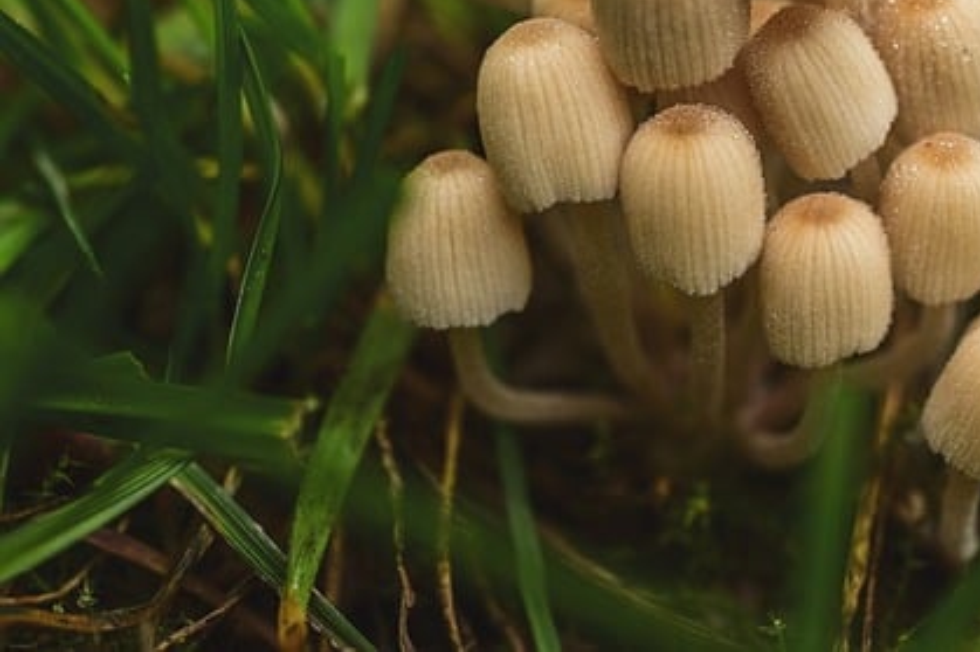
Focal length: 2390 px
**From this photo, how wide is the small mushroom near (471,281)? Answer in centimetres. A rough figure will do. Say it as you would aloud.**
One centimetre.

